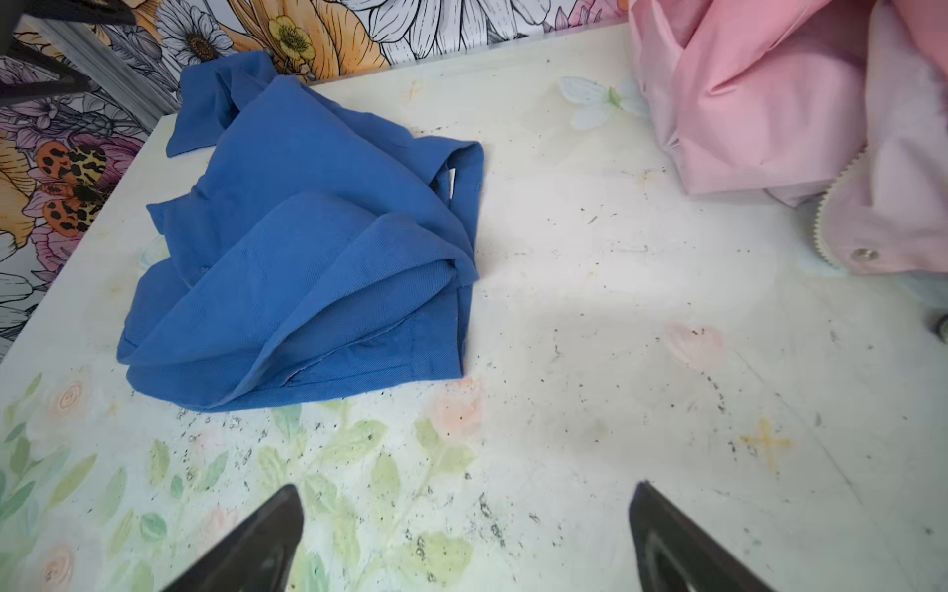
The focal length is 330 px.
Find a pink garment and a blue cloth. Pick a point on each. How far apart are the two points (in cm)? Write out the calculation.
Pink garment: at (748, 72), depth: about 19.7 cm
Blue cloth: at (307, 297), depth: about 24.0 cm
Offset in the image plane: about 30.8 cm
Depth offset = 24.0 - 19.7 = 4.3 cm
Distance = sqrt(offset in the image plane^2 + depth offset^2) = sqrt(30.8^2 + 4.3^2) = 31.1 cm
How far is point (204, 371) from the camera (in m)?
0.312
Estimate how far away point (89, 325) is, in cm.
42.7
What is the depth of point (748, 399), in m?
0.214
